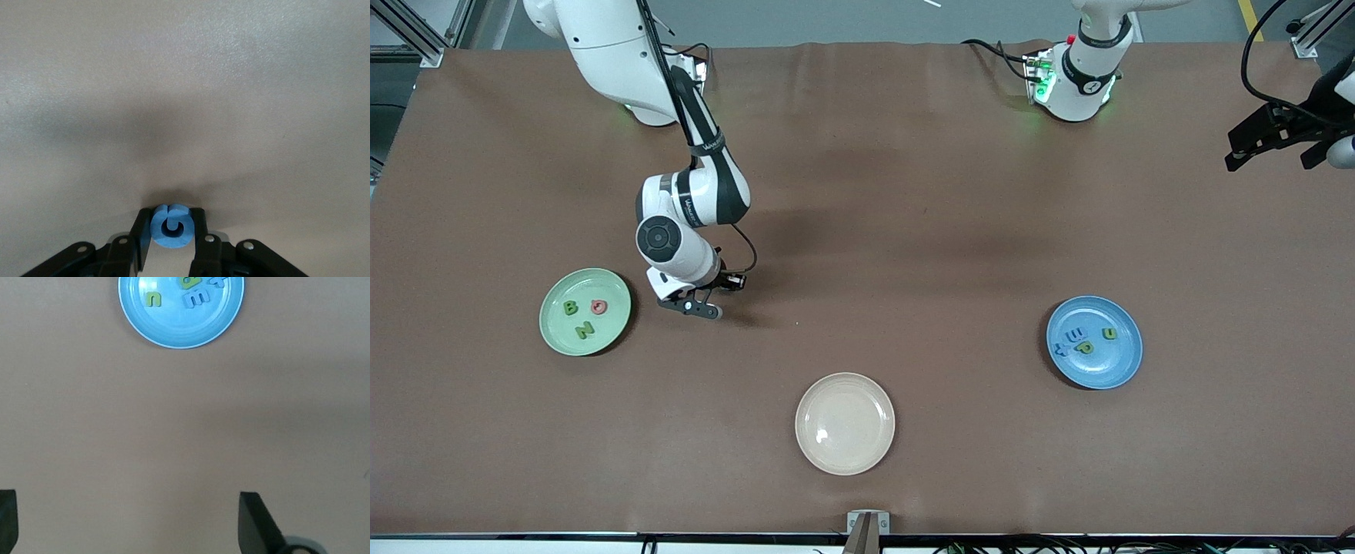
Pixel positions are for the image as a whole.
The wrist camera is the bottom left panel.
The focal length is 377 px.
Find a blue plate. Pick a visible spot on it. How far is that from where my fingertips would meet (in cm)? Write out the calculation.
Where the fingertips would meet: pixel (127, 513), depth ≈ 16.4 cm
Blue plate: pixel (139, 320), depth ≈ 61.1 cm
Forward = object depth - fingertip depth = 61.1 - 16.4 = 44.7 cm
Right of the fingertips ≈ -0.8 cm
Down from the fingertips ≈ -14.5 cm
Straight-line distance = sqrt(forward^2 + right^2 + down^2) = sqrt(44.7^2 + (-0.8)^2 + (-14.5)^2) = 47.0 cm
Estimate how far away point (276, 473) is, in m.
0.661
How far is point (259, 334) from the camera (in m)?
0.624
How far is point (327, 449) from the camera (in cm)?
65.2
